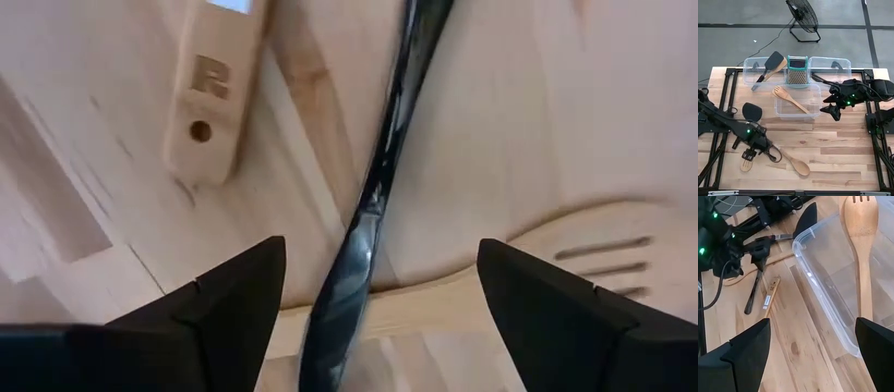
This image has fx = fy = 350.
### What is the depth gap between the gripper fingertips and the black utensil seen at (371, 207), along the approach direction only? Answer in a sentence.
I'd say 3.3 cm.

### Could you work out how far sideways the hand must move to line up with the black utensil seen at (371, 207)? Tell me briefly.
From here, 0.2 cm left.

